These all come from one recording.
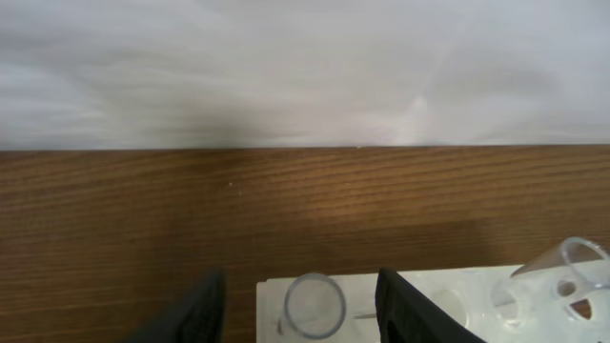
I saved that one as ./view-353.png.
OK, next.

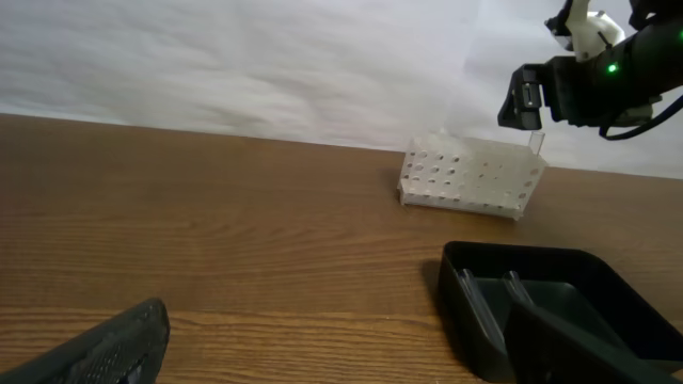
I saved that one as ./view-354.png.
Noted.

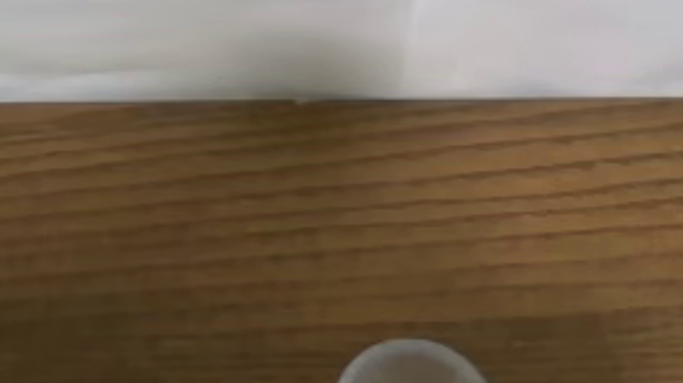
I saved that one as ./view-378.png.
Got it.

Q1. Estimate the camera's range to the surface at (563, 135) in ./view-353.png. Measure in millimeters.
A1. Roughly 302 mm.

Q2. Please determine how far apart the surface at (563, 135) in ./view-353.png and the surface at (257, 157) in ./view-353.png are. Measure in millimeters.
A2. Roughly 301 mm.

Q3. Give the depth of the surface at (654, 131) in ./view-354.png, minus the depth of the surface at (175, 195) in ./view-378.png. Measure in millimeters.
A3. 422 mm.

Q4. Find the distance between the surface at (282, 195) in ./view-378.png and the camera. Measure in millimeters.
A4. Roughly 259 mm.

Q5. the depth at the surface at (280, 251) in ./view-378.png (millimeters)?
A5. Roughly 247 mm.

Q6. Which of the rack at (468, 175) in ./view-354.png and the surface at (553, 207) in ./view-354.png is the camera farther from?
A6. The surface at (553, 207) in ./view-354.png.

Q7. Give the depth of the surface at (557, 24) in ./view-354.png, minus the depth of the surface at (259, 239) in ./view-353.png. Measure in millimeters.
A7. 133 mm.

